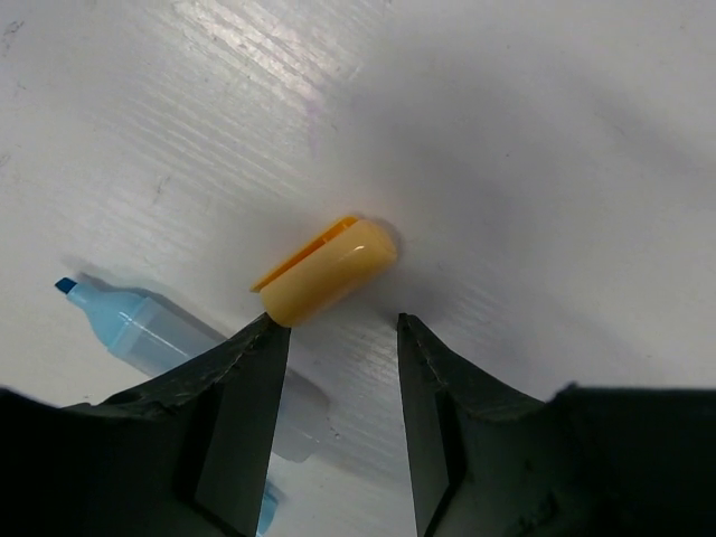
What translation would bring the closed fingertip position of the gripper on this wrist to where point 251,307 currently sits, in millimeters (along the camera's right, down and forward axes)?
(-30, -5, 1)

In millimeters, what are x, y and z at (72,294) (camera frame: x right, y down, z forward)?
(-95, 7, 145)

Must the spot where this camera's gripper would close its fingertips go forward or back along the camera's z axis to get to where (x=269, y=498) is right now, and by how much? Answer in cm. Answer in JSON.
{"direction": "forward", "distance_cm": 2.7}

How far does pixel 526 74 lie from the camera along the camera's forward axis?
12.4 cm

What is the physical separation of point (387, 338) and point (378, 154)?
6.2cm

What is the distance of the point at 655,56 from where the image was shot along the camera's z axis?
122 millimetres

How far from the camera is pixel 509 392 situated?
81 millimetres

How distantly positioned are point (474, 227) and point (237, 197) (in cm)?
7.6

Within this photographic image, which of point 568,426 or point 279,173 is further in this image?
point 279,173

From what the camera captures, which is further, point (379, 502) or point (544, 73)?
point (379, 502)

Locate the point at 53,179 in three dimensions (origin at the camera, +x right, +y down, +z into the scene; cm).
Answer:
(-9.6, -2.9, 13.7)

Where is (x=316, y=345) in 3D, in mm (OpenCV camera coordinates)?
(-15, 26, 156)

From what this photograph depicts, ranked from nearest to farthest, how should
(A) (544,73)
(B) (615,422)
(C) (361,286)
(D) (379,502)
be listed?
(B) (615,422)
(A) (544,73)
(C) (361,286)
(D) (379,502)

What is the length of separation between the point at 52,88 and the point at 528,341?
0.561ft

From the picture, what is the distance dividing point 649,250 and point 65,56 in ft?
0.61

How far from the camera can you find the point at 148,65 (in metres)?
0.12

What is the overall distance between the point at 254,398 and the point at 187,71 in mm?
94

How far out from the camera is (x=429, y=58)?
123mm

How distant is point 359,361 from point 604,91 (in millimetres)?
115

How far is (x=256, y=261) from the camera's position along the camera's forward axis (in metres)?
0.14

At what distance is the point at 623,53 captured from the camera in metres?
0.12

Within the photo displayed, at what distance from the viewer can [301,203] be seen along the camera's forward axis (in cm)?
13.8

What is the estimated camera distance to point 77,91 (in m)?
0.13

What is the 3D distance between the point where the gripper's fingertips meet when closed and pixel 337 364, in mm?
18

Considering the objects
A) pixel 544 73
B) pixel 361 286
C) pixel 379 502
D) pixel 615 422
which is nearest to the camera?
pixel 615 422

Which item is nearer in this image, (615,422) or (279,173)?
(615,422)

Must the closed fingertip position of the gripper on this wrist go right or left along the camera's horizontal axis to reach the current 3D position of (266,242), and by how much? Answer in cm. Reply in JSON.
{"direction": "left", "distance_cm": 2.4}
